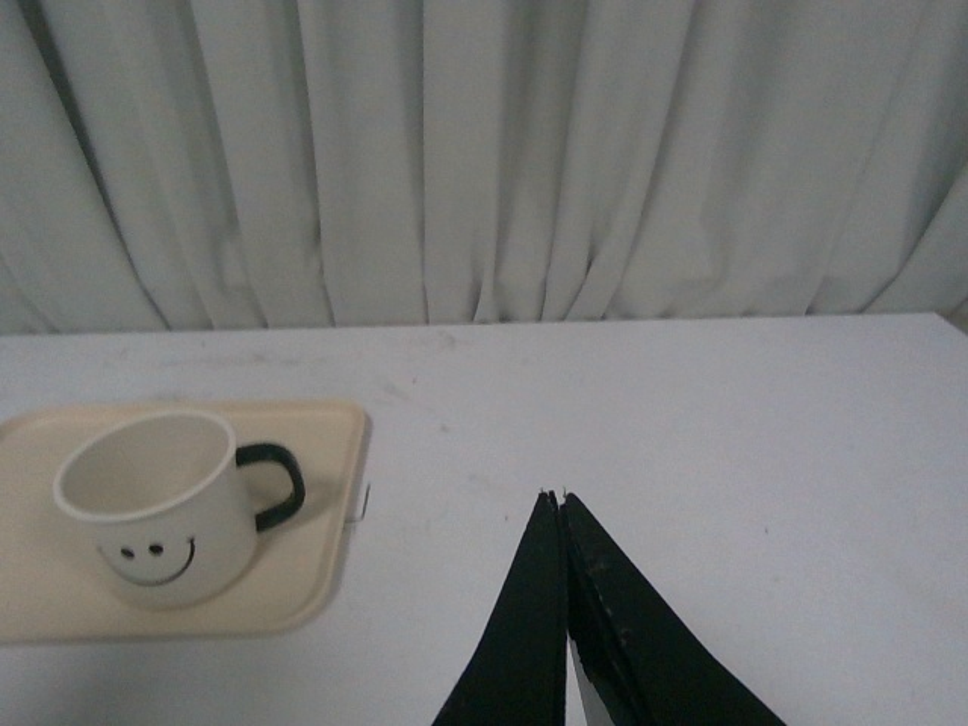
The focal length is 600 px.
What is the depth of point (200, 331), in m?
0.65
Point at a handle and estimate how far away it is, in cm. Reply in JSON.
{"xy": [257, 452], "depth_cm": 37.3}
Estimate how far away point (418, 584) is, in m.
0.38
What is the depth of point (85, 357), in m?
0.61
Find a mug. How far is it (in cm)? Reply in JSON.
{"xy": [186, 515], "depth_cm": 32.5}
